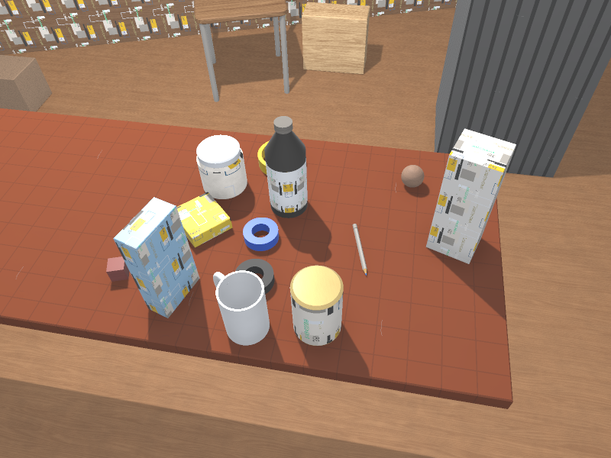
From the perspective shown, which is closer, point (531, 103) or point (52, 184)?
point (52, 184)

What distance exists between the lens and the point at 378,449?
4.955 ft

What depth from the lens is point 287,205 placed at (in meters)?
0.895

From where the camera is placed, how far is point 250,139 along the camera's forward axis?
1.070m

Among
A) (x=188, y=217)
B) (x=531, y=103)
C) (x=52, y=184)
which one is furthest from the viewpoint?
(x=531, y=103)

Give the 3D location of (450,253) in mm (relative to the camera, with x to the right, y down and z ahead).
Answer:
(245, 41, 846)

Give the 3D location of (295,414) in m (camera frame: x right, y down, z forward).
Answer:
(-0.030, 0.585, 1.585)

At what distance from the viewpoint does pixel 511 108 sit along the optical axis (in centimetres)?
201.3

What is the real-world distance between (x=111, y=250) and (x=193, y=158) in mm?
263

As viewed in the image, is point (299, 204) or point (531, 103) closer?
point (299, 204)

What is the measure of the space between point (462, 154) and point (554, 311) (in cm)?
134.4

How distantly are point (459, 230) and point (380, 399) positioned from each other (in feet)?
3.200

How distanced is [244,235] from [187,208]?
121 mm

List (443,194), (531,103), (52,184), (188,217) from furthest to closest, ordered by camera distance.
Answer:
1. (531,103)
2. (52,184)
3. (188,217)
4. (443,194)

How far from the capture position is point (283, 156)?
32.11 inches

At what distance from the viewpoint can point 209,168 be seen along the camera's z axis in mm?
897

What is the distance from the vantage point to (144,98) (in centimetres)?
271.2

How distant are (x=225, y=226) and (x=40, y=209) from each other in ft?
1.204

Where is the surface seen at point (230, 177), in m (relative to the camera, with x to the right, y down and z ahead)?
(-0.137, -0.094, 0.912)

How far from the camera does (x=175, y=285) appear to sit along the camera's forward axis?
77.5 cm

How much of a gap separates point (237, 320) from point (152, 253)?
15.1 centimetres

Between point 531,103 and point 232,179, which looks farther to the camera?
point 531,103

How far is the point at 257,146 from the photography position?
1053 mm
